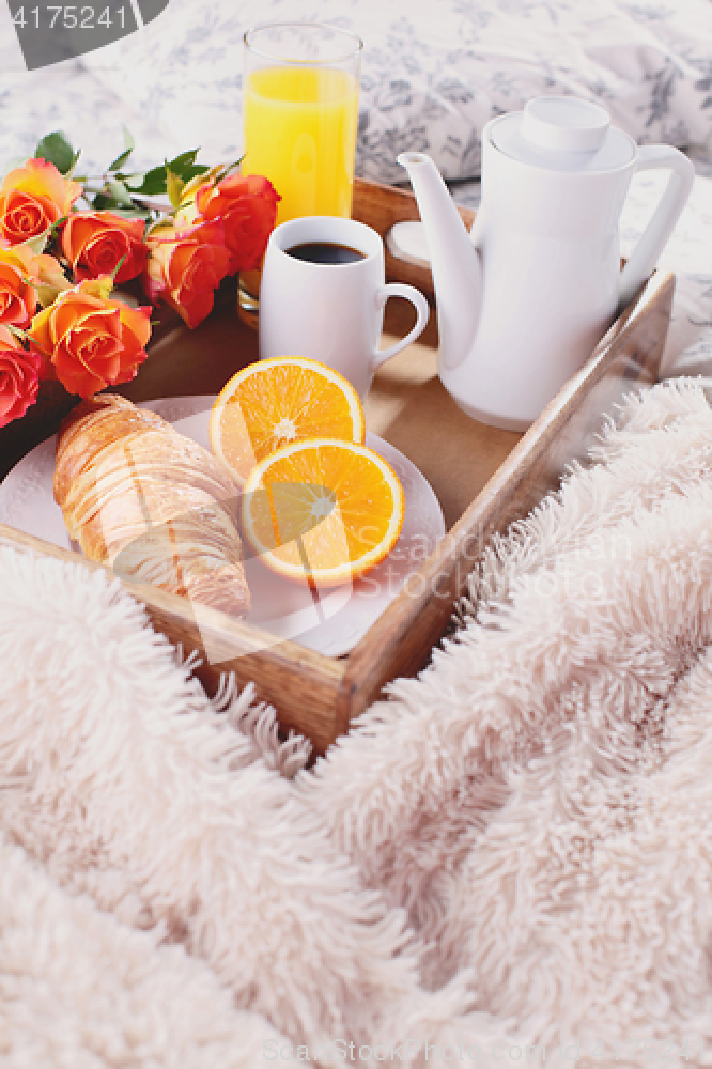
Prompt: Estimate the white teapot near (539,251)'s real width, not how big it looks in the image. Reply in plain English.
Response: 17.2 centimetres, roughly.

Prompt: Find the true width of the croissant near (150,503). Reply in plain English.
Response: Probably around 7.2 centimetres.

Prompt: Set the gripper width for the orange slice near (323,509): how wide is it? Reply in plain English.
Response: Probably around 7.6 centimetres.

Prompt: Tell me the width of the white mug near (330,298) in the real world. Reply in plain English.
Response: Probably around 9.2 centimetres.

